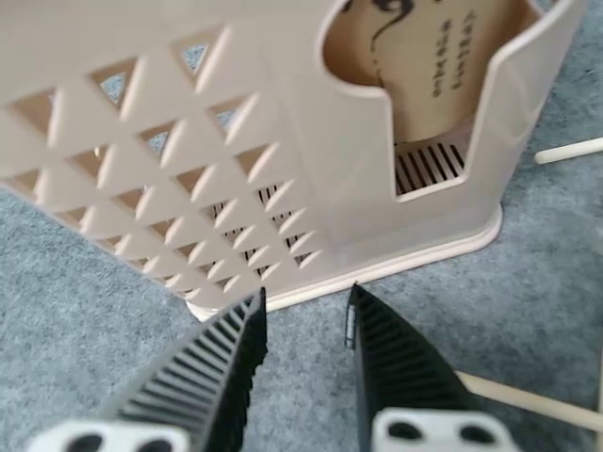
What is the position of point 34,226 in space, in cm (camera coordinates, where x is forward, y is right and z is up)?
(24.7, -15.4, 0.0)

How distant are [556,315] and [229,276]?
0.410 feet

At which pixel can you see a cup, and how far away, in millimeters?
(434, 56), 98 millimeters

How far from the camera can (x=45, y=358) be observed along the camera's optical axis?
0.205 meters

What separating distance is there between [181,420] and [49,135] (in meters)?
0.061

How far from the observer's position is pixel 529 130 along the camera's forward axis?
0.414 feet

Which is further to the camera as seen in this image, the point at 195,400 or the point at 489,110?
the point at 489,110

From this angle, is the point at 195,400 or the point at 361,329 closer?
the point at 195,400

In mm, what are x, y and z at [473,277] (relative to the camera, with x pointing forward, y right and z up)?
(176, 71, -21)

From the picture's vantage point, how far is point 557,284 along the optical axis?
168mm

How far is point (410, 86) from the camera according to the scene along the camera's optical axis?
4.13 inches

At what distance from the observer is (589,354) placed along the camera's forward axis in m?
0.154

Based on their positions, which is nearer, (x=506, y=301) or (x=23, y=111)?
(x=23, y=111)

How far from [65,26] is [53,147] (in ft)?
0.095

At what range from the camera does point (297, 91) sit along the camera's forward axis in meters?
0.088

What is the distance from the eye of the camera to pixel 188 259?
14.2cm

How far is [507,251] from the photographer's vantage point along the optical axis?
7.00 inches

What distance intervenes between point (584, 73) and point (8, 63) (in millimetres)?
238
